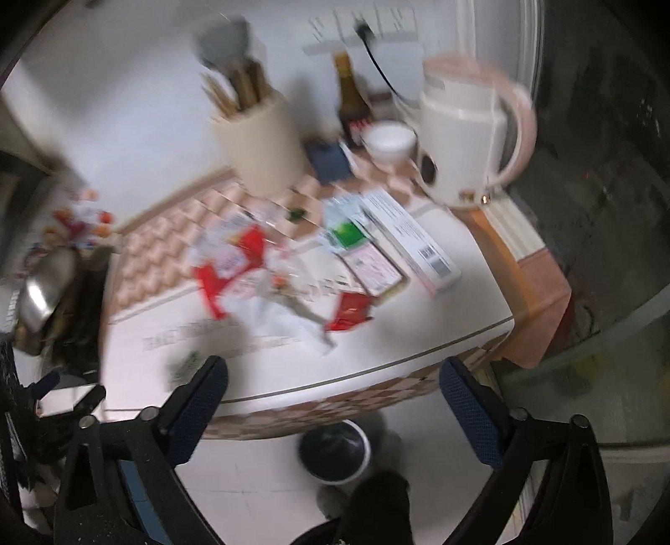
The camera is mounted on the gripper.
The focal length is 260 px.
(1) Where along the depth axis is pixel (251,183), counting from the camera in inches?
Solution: roughly 20.3 inches
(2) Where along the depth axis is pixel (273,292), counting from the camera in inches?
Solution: roughly 16.9 inches
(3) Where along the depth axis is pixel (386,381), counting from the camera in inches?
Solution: roughly 13.1 inches
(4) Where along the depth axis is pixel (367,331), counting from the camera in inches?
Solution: roughly 14.2 inches
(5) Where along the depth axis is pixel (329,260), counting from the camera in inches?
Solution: roughly 17.2 inches
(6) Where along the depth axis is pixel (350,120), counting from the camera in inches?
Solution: roughly 19.4 inches
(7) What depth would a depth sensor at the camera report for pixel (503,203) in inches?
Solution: roughly 16.3 inches
